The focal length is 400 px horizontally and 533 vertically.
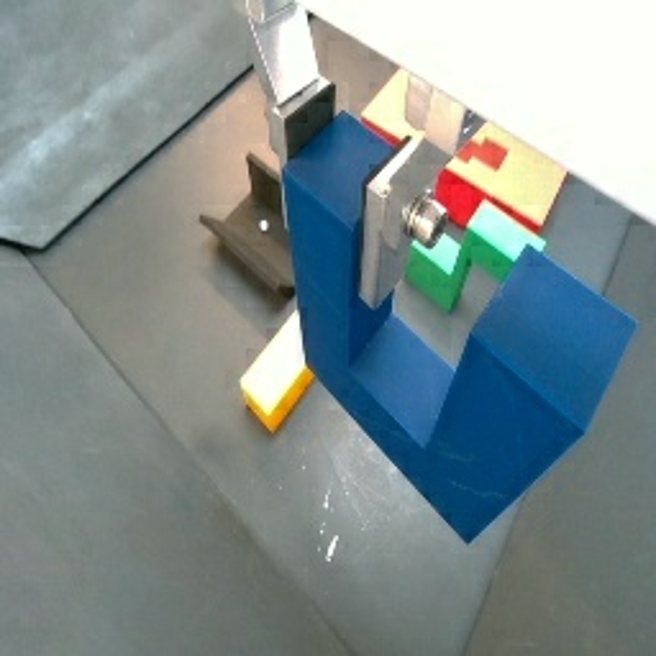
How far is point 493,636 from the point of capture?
0.298 m

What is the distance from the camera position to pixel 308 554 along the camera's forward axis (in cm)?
34.1

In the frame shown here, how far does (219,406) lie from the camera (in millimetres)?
397

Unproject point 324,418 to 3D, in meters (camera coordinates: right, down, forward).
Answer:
(0.003, 0.067, 0.390)

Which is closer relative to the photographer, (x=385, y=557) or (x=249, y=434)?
(x=385, y=557)

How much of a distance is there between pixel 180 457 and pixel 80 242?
0.266 meters

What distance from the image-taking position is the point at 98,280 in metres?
0.462

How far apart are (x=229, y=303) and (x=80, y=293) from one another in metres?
0.174

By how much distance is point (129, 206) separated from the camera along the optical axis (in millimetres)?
509

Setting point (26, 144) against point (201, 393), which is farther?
point (26, 144)

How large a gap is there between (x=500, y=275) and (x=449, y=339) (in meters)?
0.083

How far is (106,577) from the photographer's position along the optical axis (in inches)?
10.12

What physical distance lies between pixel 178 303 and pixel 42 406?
15.5 centimetres

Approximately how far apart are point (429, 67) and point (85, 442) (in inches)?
13.59

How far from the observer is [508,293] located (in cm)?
10.4

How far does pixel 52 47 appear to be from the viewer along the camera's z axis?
482 millimetres

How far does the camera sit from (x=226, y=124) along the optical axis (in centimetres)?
56.9

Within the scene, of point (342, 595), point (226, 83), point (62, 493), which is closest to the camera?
point (62, 493)

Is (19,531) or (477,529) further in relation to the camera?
(19,531)

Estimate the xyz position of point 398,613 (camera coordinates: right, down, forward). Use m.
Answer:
(0.063, 0.174, 0.322)

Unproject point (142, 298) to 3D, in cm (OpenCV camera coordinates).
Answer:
(-20.2, -2.5, 45.1)

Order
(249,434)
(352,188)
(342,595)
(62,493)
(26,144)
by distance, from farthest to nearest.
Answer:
1. (26,144)
2. (249,434)
3. (342,595)
4. (62,493)
5. (352,188)

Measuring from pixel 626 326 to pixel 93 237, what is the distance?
53.4 cm
